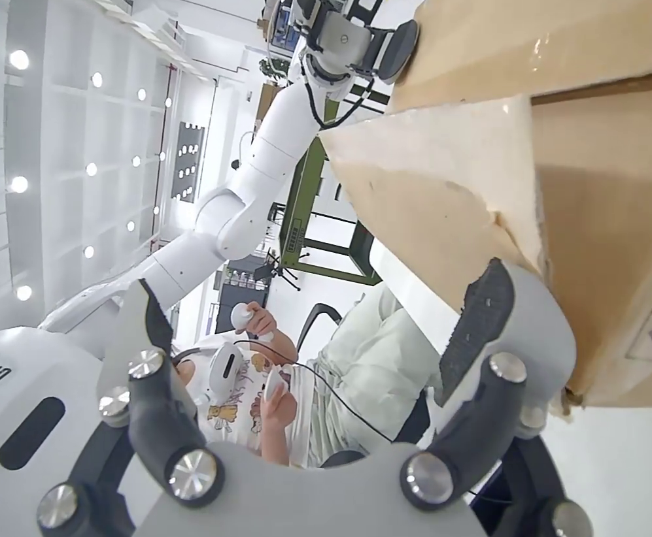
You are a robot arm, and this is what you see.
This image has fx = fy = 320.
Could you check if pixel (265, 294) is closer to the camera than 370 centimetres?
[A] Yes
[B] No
B
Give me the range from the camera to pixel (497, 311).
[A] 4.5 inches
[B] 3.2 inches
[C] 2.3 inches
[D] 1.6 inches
B
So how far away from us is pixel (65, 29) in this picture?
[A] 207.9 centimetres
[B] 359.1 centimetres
B
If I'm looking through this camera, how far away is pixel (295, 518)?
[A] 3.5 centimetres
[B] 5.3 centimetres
B
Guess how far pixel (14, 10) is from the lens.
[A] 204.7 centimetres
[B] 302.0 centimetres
B
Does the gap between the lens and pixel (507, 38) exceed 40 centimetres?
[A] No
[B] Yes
A
